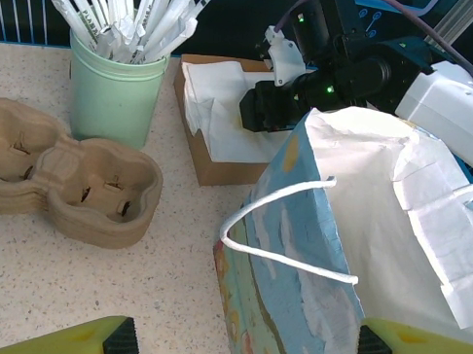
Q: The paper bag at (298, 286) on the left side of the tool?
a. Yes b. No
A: b
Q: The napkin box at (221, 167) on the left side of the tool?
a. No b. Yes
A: b
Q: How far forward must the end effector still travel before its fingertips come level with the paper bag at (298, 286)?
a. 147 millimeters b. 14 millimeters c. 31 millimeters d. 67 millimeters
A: a
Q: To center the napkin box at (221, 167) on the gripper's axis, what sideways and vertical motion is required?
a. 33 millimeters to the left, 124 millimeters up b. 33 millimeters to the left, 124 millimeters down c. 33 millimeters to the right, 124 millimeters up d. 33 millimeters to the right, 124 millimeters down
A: b
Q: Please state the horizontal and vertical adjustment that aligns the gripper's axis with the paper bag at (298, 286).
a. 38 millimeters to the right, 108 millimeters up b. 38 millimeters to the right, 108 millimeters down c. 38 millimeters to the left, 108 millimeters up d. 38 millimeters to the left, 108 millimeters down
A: b
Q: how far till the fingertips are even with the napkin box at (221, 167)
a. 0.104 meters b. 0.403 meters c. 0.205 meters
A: b
